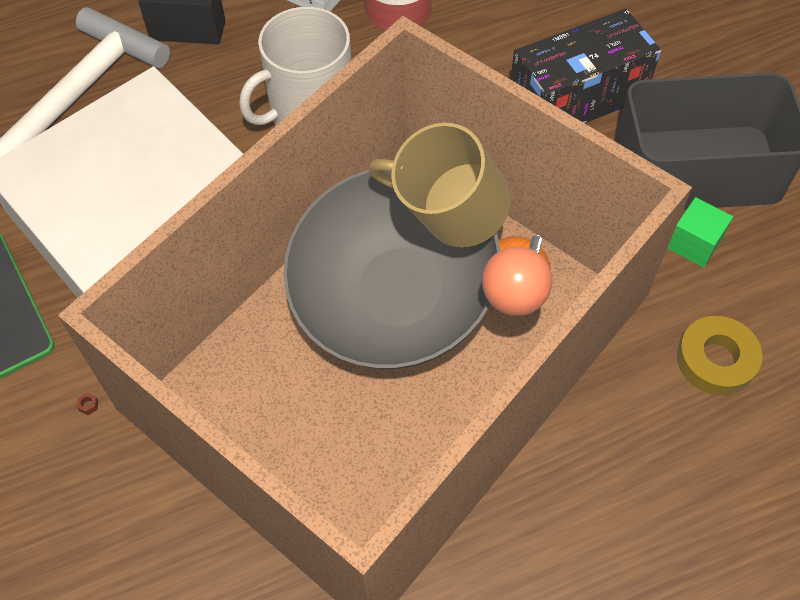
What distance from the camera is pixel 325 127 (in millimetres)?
865

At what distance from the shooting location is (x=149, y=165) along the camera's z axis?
0.93 meters

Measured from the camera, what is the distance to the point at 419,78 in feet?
3.00

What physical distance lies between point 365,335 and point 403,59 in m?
0.26

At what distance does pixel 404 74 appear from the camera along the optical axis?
3.040ft

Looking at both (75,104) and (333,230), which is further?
(75,104)

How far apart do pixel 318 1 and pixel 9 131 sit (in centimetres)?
36.1

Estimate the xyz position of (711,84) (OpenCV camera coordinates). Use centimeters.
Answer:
(30.6, -21.2, 97.3)

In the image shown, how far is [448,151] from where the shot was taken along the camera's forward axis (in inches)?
33.54

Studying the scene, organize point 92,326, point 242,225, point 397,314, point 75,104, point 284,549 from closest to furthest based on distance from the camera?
point 92,326 → point 284,549 → point 242,225 → point 397,314 → point 75,104

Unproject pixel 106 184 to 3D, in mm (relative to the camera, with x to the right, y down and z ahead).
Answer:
(-273, -107, 919)

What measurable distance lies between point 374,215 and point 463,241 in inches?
4.58

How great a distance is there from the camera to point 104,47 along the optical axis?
1.07 m

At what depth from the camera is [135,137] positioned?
94.7 centimetres

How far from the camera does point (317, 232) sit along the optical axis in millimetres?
909

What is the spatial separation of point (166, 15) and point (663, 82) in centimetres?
52.9

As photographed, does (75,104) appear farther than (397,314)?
Yes

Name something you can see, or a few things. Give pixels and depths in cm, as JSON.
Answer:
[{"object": "mug", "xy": [445, 180], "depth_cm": 88.0}, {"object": "box", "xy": [111, 176], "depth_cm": 92.3}]
